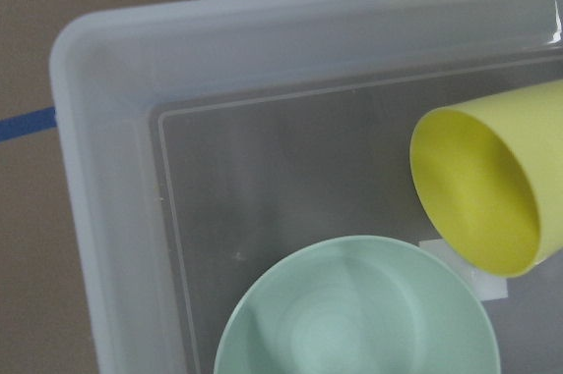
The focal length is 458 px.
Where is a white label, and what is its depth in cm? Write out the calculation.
Position in the image: (492, 288)
Opposite edges: (419, 244), (506, 297)
Size in pixels = sqrt((506 - 419)^2 + (297 - 244)^2) = 102 px
Physical size: about 5.4 cm
Depth = focal length * physical size / size in pixels = 458 * 5.4 / 102 = 24.2 cm
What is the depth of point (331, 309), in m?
0.225
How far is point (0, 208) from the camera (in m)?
0.221
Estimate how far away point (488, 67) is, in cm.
23.8
